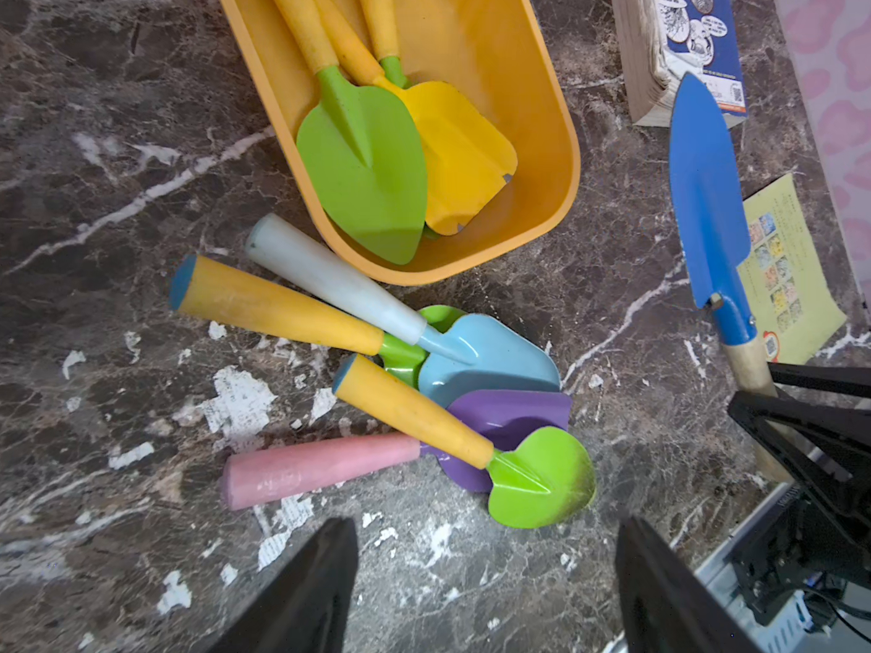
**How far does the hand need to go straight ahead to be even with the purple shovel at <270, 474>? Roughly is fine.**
0.09 meters

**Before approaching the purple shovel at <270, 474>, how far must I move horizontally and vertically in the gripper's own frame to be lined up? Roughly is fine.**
left by 0.11 meters, down by 0.08 meters

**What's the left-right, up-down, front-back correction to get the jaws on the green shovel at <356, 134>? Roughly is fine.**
left by 0.08 meters, up by 0.06 meters, forward by 0.21 meters

